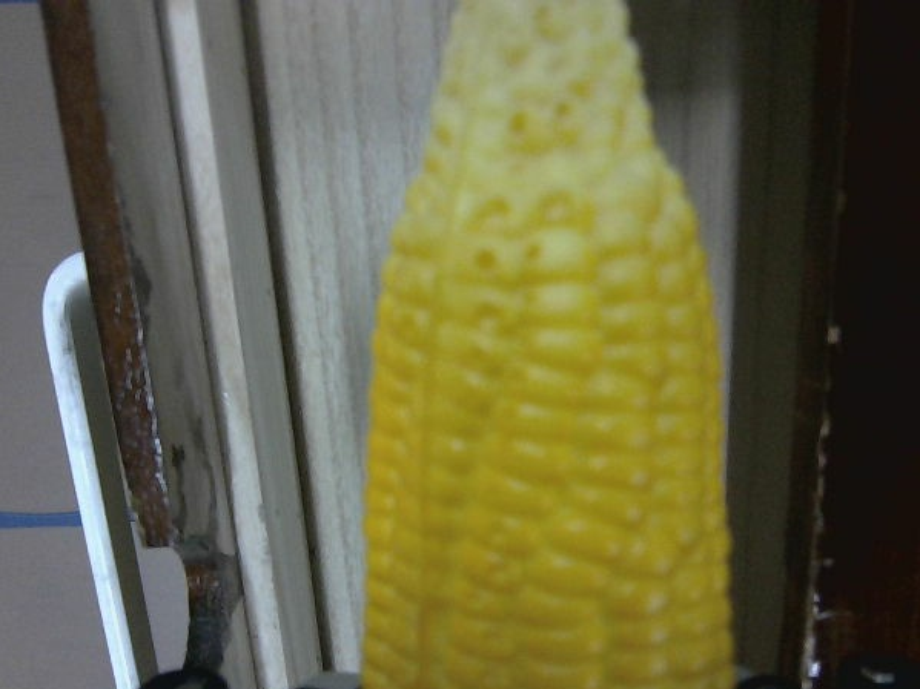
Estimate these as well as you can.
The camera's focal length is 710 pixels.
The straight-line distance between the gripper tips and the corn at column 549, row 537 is 7.0 cm.
